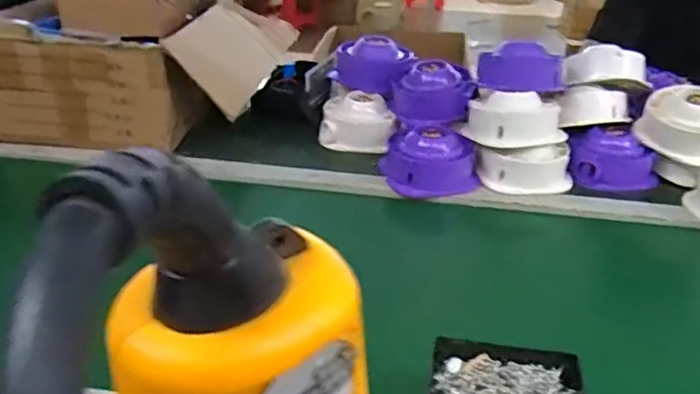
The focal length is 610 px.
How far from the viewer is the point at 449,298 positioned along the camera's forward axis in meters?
1.068

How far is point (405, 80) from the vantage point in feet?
3.174

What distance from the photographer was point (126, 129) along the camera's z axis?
943 millimetres

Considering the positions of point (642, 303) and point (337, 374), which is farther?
point (642, 303)

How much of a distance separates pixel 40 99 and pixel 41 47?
0.086 meters

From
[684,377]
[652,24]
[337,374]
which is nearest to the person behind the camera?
[337,374]

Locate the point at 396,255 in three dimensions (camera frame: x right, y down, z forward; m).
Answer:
(0.078, 0.098, 1.020)

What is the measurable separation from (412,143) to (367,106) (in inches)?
5.83

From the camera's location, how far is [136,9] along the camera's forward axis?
1078mm

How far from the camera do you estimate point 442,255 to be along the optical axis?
3.422 feet

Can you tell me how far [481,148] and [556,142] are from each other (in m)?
0.113

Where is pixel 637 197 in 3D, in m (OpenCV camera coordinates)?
(0.429, 0.001, 0.887)

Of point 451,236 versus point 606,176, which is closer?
point 606,176

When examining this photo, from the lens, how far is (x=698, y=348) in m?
0.970

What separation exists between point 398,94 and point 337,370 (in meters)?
0.889

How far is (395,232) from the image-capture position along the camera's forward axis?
1006 millimetres

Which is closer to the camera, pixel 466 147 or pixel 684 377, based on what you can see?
pixel 466 147

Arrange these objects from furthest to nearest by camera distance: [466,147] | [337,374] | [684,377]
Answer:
[684,377] → [466,147] → [337,374]

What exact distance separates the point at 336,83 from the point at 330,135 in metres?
0.149

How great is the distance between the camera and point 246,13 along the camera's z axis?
1142 mm

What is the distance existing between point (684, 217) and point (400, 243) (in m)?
0.429

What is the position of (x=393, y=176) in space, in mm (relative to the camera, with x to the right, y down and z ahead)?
(63, -30, 880)

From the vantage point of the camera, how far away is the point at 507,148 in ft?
2.817
